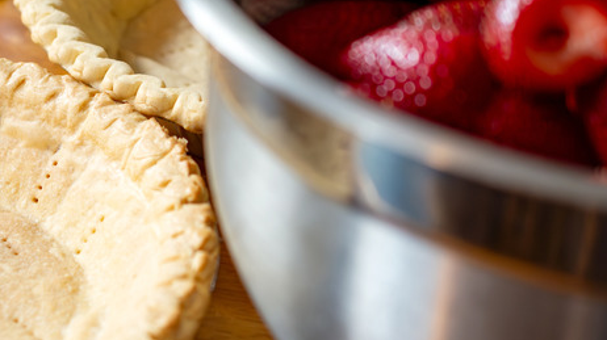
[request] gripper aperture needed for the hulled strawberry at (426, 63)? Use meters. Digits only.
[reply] 0.039
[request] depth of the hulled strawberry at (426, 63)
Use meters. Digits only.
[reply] 0.406
